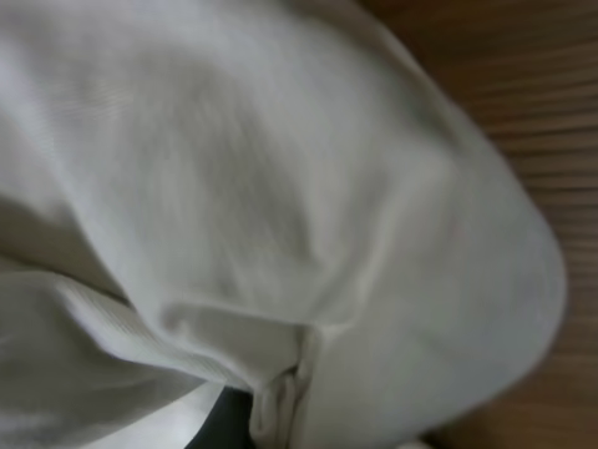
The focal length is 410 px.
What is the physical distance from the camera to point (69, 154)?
10.4cm

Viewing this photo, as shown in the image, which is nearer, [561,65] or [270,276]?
[561,65]

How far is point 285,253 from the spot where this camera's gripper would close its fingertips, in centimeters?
2.8

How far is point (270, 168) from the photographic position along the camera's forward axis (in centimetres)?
9.7

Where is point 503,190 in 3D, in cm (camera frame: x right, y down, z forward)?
(4.6, -0.8, 9.1)

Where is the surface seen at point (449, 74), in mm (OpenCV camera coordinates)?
(30, -30, 80)

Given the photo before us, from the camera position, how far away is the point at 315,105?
9.1 centimetres

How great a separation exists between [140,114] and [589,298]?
115 millimetres

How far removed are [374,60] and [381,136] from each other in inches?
0.63

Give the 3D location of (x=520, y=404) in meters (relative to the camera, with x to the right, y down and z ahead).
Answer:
(0.060, 0.049, 0.111)

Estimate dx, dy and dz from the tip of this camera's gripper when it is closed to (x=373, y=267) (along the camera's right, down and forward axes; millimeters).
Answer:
(21, -24, 5)

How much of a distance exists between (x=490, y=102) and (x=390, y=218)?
0.105 ft

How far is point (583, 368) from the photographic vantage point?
10.1cm

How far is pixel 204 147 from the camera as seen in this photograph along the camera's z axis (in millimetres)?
98

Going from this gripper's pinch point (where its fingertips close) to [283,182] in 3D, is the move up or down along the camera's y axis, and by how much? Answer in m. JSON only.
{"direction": "up", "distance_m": 0.045}

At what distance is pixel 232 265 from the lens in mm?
101

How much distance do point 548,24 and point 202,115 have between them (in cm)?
7.2

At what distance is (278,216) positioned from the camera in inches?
3.92

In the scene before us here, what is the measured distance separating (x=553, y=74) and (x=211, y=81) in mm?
71

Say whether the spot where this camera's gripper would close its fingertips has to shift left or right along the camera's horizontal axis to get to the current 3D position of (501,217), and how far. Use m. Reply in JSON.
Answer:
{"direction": "right", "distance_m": 0.049}

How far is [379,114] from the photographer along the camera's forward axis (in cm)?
8.9

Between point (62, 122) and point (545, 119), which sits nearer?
point (545, 119)

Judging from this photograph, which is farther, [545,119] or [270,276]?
[270,276]

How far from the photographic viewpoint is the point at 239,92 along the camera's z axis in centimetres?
9.4

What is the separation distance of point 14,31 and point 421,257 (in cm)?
11.6
